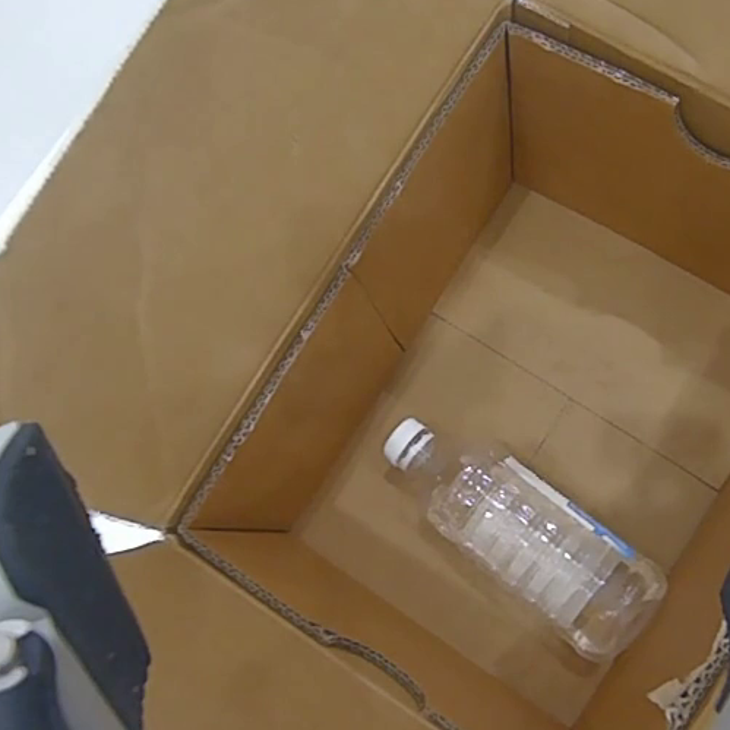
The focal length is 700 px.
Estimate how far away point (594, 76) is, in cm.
33.0
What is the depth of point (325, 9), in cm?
26.9
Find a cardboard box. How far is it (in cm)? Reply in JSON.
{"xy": [641, 223], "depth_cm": 43.4}
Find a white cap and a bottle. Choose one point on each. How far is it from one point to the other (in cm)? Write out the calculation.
White cap: at (401, 442), depth ~ 42.6 cm
Bottle: at (577, 571), depth ~ 39.8 cm
Offset in the image plane ~ 12.4 cm
Depth offset = 42.6 - 39.8 = 2.8 cm
Straight-line distance = sqrt(offset in the image plane**2 + depth offset**2) = sqrt(12.4**2 + 2.8**2) = 12.7 cm
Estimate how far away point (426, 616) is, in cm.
45.4
